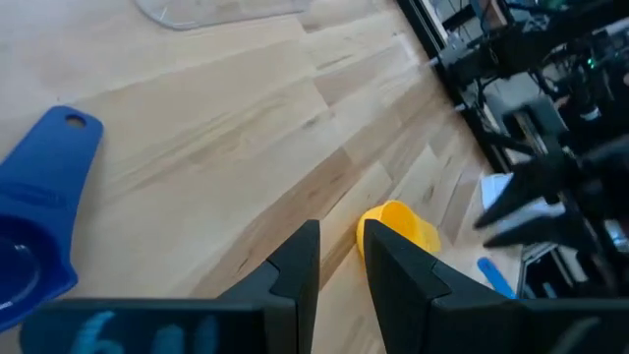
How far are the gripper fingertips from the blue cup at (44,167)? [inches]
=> About 6.6 in.
